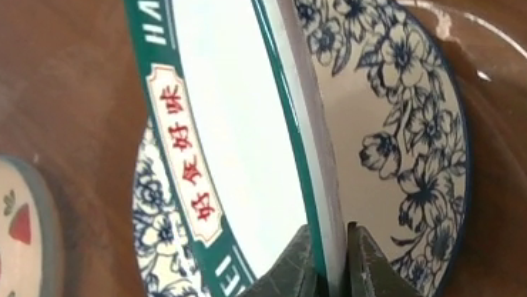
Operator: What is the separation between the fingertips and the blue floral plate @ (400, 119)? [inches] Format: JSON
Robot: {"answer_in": 5.0}
